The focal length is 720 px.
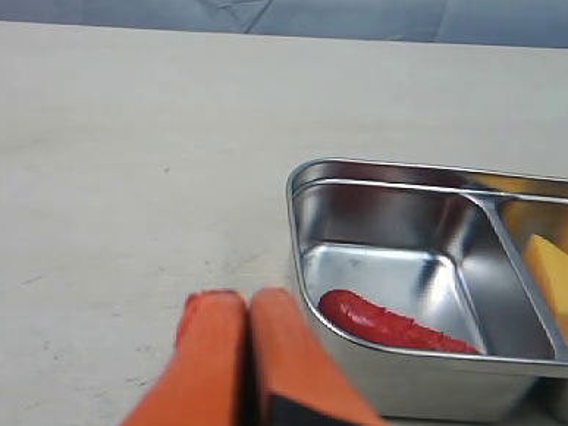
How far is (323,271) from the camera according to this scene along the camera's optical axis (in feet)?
1.502

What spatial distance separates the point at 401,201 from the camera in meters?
0.462

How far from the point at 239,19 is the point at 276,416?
2.370 feet

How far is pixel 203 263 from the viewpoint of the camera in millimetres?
443

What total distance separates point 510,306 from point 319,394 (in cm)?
35.2

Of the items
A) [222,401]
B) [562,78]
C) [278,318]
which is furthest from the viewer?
[562,78]

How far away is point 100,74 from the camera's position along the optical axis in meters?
0.601

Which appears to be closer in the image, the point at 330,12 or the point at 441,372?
the point at 441,372

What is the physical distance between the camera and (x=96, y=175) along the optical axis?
49.2 centimetres

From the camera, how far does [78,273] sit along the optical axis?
1.370ft

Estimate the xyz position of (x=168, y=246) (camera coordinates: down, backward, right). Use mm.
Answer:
(21, -450, -72)

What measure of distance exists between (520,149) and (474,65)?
0.154m

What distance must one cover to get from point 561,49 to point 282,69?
340 millimetres

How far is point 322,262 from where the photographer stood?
46.4cm

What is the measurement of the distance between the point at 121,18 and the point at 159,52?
118 mm

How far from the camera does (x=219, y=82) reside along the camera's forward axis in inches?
24.60

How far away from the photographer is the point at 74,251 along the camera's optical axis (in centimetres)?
43.1

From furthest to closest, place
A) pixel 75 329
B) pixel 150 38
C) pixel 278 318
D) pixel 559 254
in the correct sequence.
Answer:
pixel 150 38, pixel 559 254, pixel 75 329, pixel 278 318

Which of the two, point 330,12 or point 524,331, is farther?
point 330,12

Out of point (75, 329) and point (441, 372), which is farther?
point (75, 329)

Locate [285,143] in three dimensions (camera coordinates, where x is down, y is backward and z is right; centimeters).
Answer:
(-5.5, -56.4, 0.1)

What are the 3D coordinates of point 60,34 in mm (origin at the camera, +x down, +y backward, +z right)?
(-163, -644, -205)

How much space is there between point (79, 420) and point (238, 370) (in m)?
0.280
